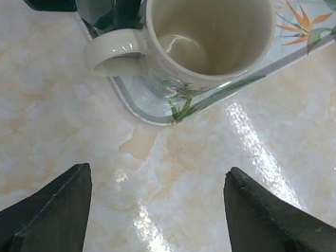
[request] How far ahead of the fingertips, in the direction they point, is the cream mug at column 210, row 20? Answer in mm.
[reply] 206
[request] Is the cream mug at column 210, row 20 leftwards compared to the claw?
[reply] no
